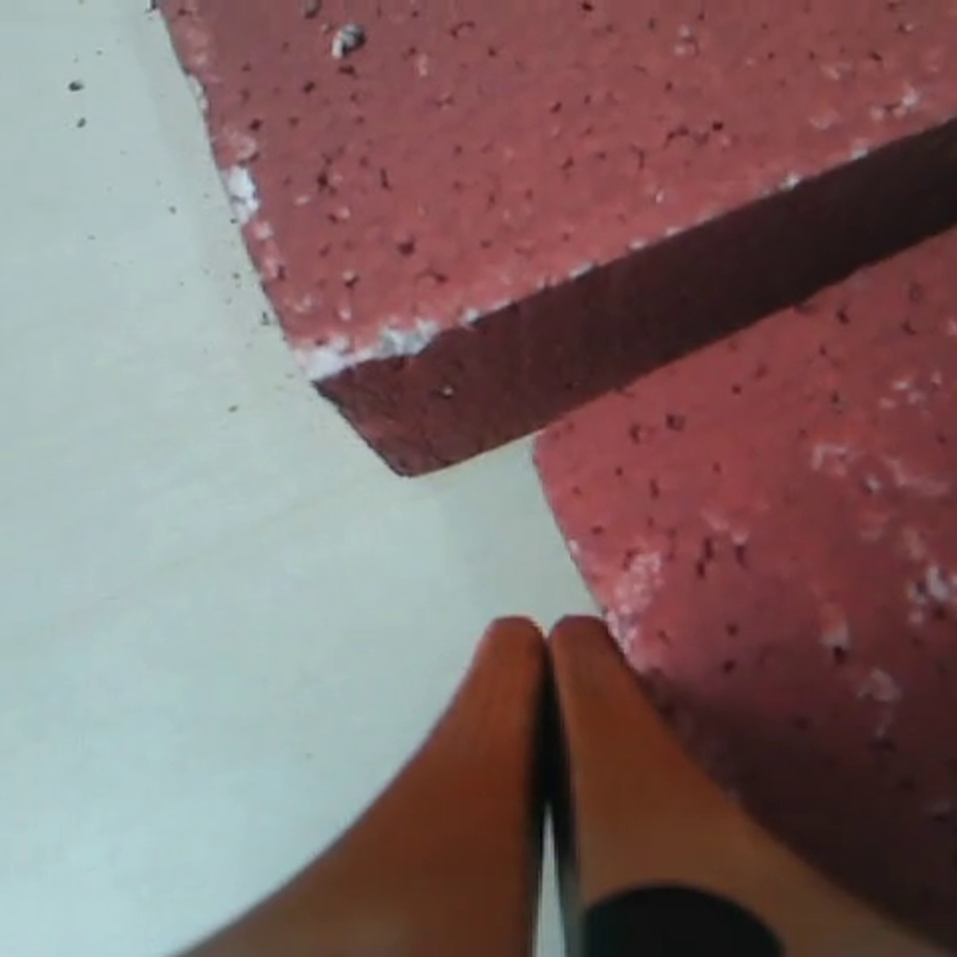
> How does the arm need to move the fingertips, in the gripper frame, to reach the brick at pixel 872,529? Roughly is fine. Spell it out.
right thirty-one millimetres; up twenty-nine millimetres; back thirteen millimetres
